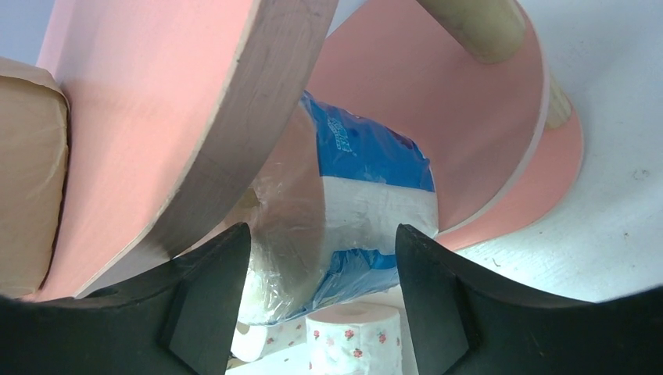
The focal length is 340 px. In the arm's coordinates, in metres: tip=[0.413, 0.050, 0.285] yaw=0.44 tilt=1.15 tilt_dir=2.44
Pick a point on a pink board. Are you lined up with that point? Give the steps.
Pink board: pixel (396, 73)
Spot straight below the gripper: (322, 228)
Gap right in the image ~ -0.011 m, after correcting for the viewing angle (in raw pixels, the point is right of the landing spot)
Gap up in the image ~ 0.103 m
Image right, in the arm's axes = (cos(yaw), sin(yaw)) = (cos(0.44), sin(0.44)) = (0.905, 0.426)
Image up, in the arm's axes = (-sin(yaw), cos(yaw)) = (-0.426, 0.905)
Move = gap right * image right + gap up * image up = -0.011 * (0.905, 0.426) + 0.103 * (-0.426, 0.905) = (-0.054, 0.089) m
Goal = tip + move = (0.413, 0.050) + (-0.054, 0.089) = (0.359, 0.139) m
Length of the move = sqrt((-0.054)**2 + 0.089**2) = 0.104 m
Lined up (within 0.02 m)? 0.104 >= 0.02, so no
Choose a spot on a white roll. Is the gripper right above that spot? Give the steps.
White roll: pixel (353, 330)
Spot straight below the gripper: (322, 228)
Gap right in the image ~ -0.130 m, after correcting for the viewing angle (in raw pixels, the point is right of the landing spot)
Gap up in the image ~ -0.110 m
Image right, in the arm's axes = (cos(yaw), sin(yaw)) = (cos(0.44), sin(0.44)) = (0.905, 0.426)
Image up, in the arm's axes = (-sin(yaw), cos(yaw)) = (-0.426, 0.905)
Move = gap right * image right + gap up * image up = -0.130 * (0.905, 0.426) + (-0.110) * (-0.426, 0.905) = (-0.071, -0.155) m
Goal = tip + move = (0.413, 0.050) + (-0.071, -0.155) = (0.342, -0.105) m
Length of the move = sqrt((-0.071)**2 + (-0.155)**2) = 0.170 m
Lined up (within 0.02 m)? 0.170 >= 0.02, so no
